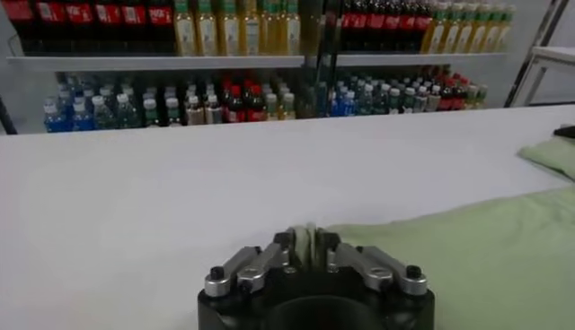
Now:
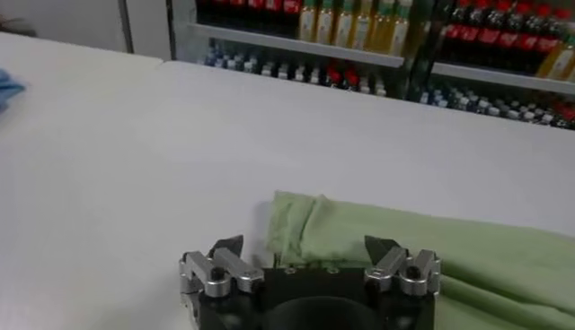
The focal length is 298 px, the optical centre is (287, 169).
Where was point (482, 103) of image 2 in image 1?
[383, 86]
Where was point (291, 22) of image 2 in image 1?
[166, 36]
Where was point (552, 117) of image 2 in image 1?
[439, 86]
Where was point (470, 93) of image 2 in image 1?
[370, 79]
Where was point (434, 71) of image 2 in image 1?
[338, 64]
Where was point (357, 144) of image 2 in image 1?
[369, 220]
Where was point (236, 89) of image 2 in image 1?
[131, 170]
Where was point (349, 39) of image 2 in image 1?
[241, 45]
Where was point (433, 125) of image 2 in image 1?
[420, 147]
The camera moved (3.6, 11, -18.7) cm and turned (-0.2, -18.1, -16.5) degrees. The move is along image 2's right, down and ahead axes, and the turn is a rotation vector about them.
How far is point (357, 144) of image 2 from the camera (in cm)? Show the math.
In image 1: (369, 220)
Lens distortion: small
Corrected for the turn = (369, 220) rotated by (0.2, 18.1, 16.5) degrees = (461, 265)
Parallax in y = 265 − 144 = 121 px
Pixels from centre = 265 − 169 = 96 px
Depth = (focal length × move down − pixels from centre × move ahead) ÷ parallax = (298 × 11 − 96 × (-18.7)) ÷ 121 = (3278 − (-1795.2)) ÷ 121 = 5073.2 ÷ 121 = 41.9 cm
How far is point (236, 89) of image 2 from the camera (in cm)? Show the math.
In image 1: (131, 170)
Lens distortion: small
Corrected for the turn = (131, 170) rotated by (0.2, 18.1, 16.5) degrees = (241, 142)
Parallax in y = 142 − 89 = 53 px
Pixels from centre = 142 − 169 = -27 px
Depth = (focal length × move down − pixels from centre × move ahead) ÷ parallax = (298 × 11 − (-27) × (-18.7)) ÷ 53 = (3278 − 504.9) ÷ 53 = 2773.1 ÷ 53 = 52.3 cm
